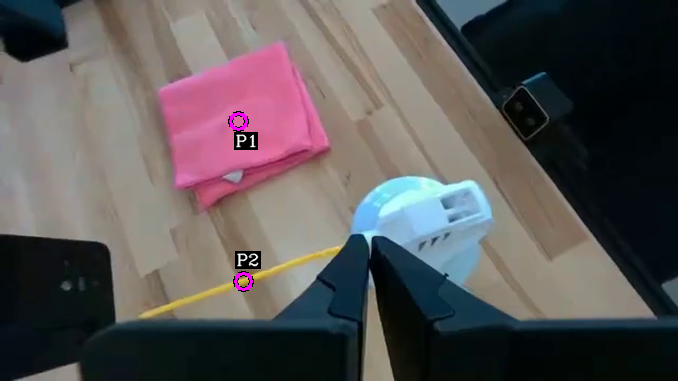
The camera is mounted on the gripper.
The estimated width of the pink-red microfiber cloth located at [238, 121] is 0.161 m.
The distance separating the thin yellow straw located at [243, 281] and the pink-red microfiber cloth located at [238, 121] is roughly 0.170 m.
